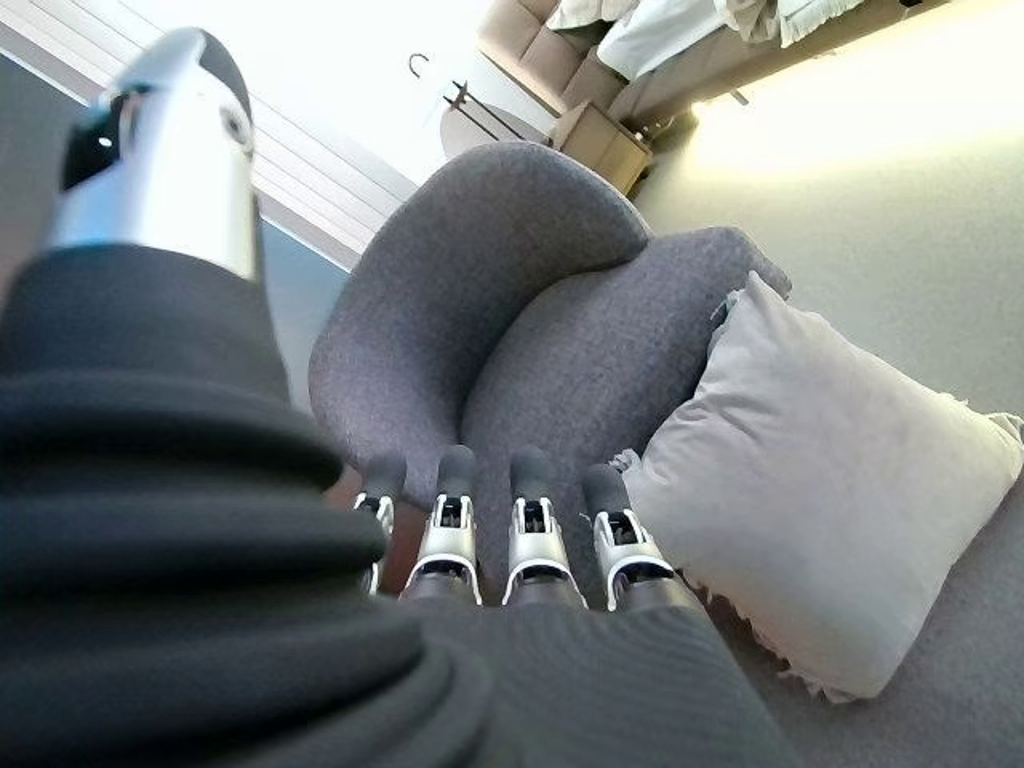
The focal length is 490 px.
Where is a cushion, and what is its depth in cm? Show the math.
Pixel: (824, 488)
Edges: (731, 602), (884, 362)
Apparent size = √((884 - 731)² + (602 - 362)²) = 285 px
Actual size ≈ 35.7 cm
Distance = focal length · actual size / apparent size = 490 · 35.7 / 285 = 61.4 cm
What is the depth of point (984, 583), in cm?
58.9
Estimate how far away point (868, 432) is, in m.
0.590
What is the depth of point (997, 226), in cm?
80.8
